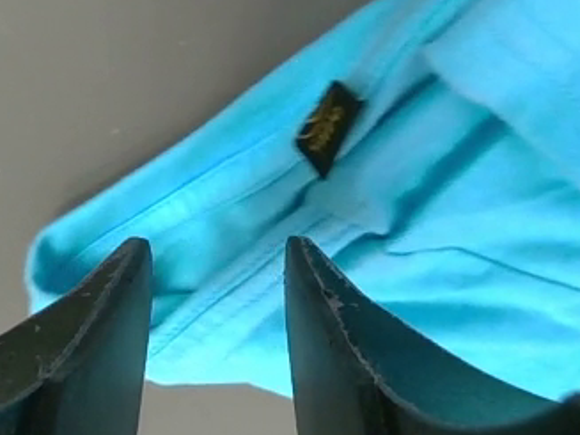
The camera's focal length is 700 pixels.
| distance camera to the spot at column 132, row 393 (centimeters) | 11.7 |
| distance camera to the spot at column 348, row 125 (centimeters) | 14.3 |
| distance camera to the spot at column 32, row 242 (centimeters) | 18.4 |
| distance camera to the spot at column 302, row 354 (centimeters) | 11.6 |
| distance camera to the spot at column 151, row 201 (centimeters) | 17.1 |
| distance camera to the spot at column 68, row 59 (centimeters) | 15.3 |
